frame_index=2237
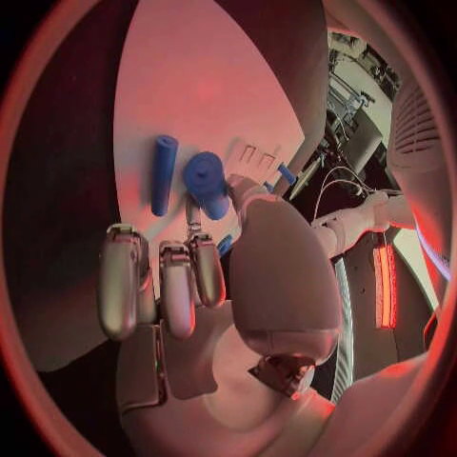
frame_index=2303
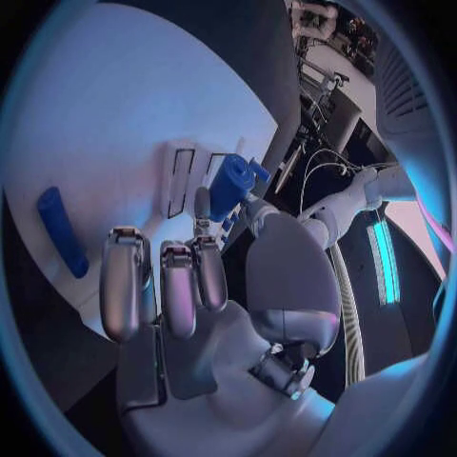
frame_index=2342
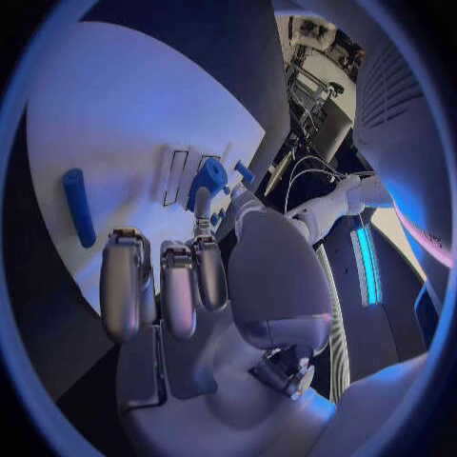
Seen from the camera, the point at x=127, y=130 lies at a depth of 65 mm.
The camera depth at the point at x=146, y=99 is 63 mm.
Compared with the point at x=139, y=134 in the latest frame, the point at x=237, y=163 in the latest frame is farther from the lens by 171 mm.
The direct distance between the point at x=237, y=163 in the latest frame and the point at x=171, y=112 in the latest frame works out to 176 mm.
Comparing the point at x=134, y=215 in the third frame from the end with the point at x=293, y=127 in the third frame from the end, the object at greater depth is the point at x=293, y=127 in the third frame from the end.
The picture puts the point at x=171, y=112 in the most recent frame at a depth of 86 mm.
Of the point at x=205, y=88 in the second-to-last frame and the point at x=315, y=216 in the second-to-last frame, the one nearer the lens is the point at x=205, y=88 in the second-to-last frame.
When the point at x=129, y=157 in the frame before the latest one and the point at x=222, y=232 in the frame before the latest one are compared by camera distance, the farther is the point at x=222, y=232 in the frame before the latest one.
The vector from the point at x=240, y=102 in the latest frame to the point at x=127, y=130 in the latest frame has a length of 146 mm.
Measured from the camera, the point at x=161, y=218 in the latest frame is 158 mm away.
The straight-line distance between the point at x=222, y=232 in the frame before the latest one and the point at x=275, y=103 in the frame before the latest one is 254 mm.
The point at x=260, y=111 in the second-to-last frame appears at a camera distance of 157 mm.
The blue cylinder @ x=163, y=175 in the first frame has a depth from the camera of 73 mm.
